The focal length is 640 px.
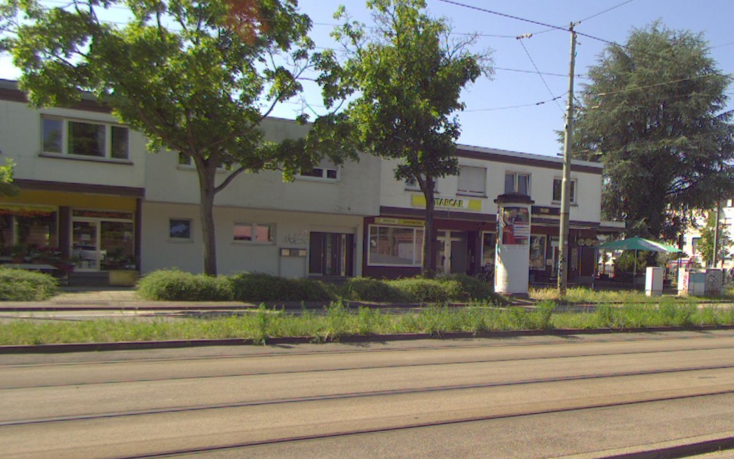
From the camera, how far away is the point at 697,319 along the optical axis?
15.0m

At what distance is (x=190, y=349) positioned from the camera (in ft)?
32.2

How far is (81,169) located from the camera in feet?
85.4

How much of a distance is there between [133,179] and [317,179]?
24.4ft

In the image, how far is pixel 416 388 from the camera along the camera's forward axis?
7337mm

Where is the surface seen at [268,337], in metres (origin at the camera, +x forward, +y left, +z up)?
(10.79, 1.60, -1.72)

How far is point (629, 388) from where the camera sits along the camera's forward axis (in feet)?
24.6

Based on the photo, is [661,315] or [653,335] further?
[661,315]

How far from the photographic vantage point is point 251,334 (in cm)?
1061

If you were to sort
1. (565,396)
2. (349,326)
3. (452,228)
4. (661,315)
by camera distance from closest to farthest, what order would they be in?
(565,396), (349,326), (661,315), (452,228)

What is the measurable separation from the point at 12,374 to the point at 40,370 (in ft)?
0.91

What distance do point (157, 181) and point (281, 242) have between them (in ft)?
20.6

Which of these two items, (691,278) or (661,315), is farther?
(691,278)

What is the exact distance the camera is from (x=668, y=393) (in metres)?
7.27

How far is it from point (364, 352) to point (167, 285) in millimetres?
11381

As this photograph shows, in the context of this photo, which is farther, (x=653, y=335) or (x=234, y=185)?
(x=234, y=185)

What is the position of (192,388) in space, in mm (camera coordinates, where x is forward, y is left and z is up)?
(7218, 1890, -1682)

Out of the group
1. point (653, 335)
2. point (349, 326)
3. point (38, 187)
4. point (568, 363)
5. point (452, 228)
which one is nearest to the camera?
point (568, 363)

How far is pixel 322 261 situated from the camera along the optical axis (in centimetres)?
3202

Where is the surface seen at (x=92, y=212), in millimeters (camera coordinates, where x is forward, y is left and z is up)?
(34676, 13748, 734)

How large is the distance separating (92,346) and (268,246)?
20.9 meters

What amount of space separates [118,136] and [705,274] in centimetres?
2810

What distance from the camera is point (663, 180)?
4592 centimetres
